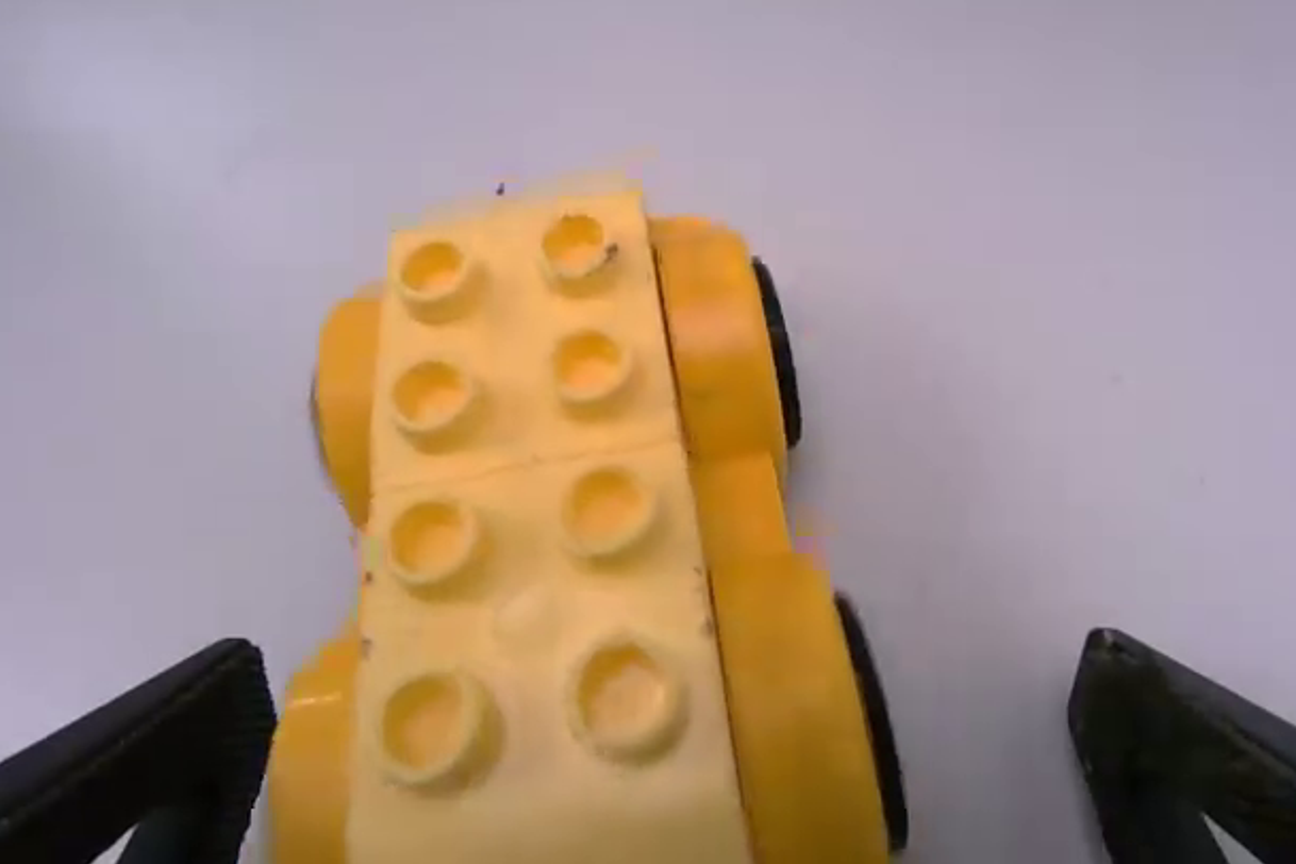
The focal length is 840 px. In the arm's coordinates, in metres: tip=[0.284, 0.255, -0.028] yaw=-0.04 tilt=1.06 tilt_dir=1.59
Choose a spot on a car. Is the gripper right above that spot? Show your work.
Car: at (554, 560)
Spot straight below the gripper: (668, 681)
Offset right in the image ~ -0.007 m
Offset up in the image ~ 0.004 m
Image right, in the arm's axes = (cos(yaw), sin(yaw)) = (cos(-0.04), sin(-0.04)) = (0.999, -0.040)
Image up, in the arm's axes = (-sin(yaw), cos(yaw)) = (0.040, 0.999)
Move = offset right * image right + offset up * image up = -0.007 * (0.999, -0.040) + 0.004 * (0.040, 0.999) = (-0.007, 0.004) m
Target = tip + move = (0.284, 0.255) + (-0.007, 0.004) = (0.277, 0.259) m
Length of the move = sqrt((-0.007)**2 + 0.004**2) = 0.008 m
Lined up (within 0.02 m)? 0.008 < 0.02, so yes
